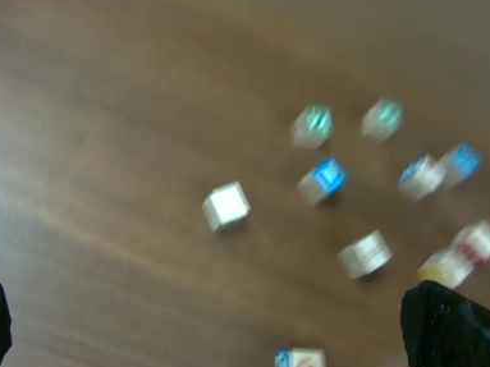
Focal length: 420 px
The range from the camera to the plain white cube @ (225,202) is 39.8 centimeters.
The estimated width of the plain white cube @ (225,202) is 4.1 centimeters.
